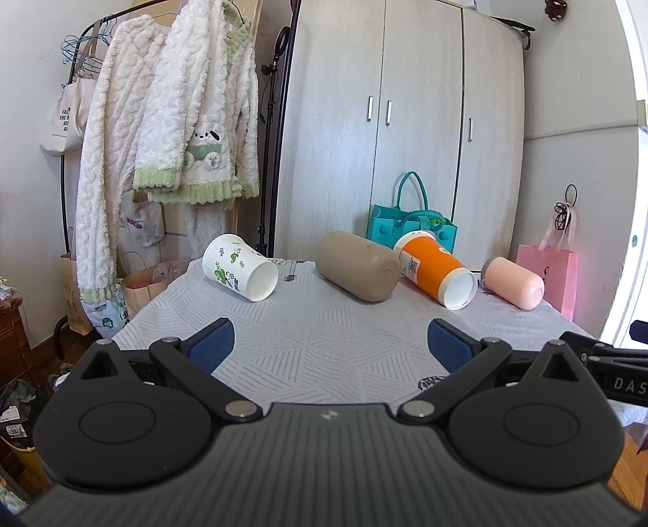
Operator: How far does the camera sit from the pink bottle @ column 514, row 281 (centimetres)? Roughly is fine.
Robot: 41 centimetres
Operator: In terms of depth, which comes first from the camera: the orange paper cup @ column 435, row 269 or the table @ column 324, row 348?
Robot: the table
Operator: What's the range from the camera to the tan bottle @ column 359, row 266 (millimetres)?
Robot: 375 millimetres
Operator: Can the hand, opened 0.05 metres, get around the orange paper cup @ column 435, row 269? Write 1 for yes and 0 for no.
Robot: 0
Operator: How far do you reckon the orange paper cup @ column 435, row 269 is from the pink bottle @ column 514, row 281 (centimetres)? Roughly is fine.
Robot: 15 centimetres
